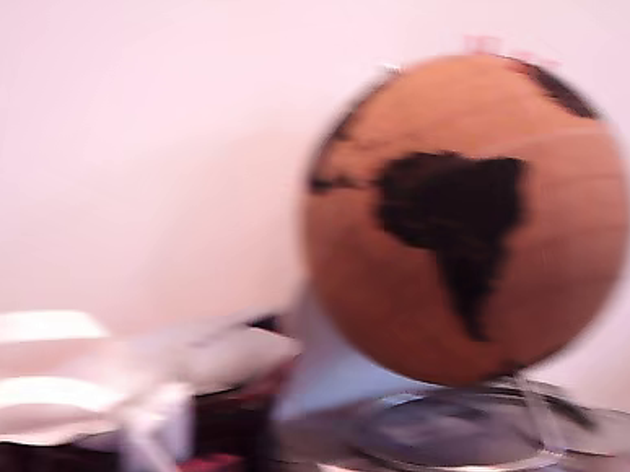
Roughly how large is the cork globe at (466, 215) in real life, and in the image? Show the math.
Real span ~ 22.2 cm
Edge pixels: (428, 63), (505, 372)
Apparent span = sqrt((505 - 428)**2 + (372 - 63)**2) = 318 px
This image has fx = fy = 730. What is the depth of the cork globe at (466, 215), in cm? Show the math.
Depth = focal length * real span / apparent span = 730 * 22.2 / 318 = 51.0 cm
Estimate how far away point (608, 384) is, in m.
0.824
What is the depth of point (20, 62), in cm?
62.8
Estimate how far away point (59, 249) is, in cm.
67.8
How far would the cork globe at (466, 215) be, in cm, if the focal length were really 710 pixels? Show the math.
Depth = focal length * real span / apparent span = 710 * 22.2 / 318 = 49.6 cm
